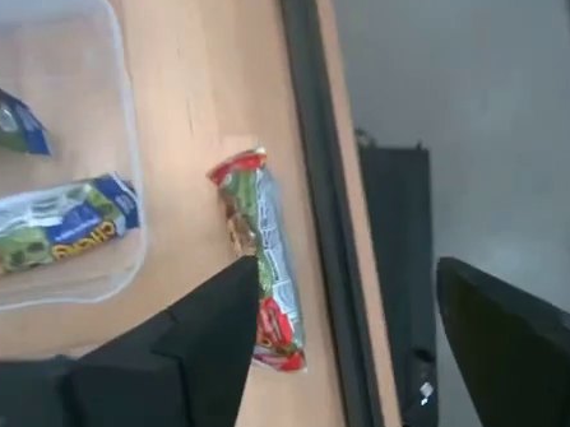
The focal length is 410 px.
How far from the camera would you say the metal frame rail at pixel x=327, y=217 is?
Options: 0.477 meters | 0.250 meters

0.250 meters

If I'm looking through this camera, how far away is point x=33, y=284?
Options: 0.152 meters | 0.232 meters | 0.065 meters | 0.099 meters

0.232 meters

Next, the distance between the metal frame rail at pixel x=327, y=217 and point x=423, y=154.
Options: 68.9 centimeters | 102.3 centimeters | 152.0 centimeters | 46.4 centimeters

46.4 centimeters

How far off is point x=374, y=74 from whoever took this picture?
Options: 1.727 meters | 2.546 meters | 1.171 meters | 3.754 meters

1.171 meters

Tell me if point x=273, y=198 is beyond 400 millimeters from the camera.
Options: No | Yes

No

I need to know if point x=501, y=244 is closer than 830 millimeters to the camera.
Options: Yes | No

No

